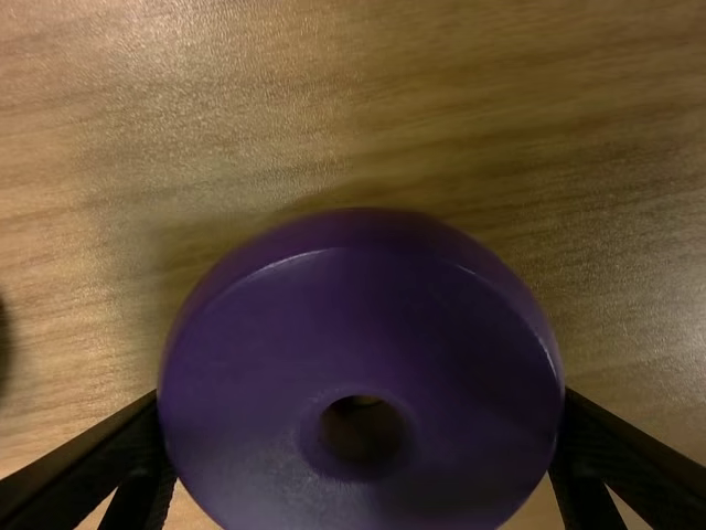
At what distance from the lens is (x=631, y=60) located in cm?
7.7

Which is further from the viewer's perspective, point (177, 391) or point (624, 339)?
point (624, 339)

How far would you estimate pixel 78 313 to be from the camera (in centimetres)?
9.0

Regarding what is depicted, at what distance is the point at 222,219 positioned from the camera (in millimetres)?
84

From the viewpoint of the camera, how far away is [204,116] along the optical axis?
0.254 feet

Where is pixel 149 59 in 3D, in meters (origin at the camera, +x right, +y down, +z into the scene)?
(-0.036, -0.035, 0.074)

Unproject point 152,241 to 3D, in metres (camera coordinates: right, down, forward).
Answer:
(-0.040, -0.004, 0.085)

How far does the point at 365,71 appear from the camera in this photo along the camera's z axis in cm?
7.6

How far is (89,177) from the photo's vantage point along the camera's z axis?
80 millimetres

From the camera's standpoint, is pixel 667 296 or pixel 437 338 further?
pixel 667 296

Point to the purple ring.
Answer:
(364, 287)

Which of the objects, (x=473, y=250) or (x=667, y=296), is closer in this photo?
(x=473, y=250)

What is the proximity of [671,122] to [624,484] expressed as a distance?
0.066 m

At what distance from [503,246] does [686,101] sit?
0.139ft

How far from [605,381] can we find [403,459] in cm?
5.5

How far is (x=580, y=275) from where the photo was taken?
9.1 centimetres

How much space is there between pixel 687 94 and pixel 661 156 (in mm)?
11

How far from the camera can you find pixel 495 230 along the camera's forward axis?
8.7 cm
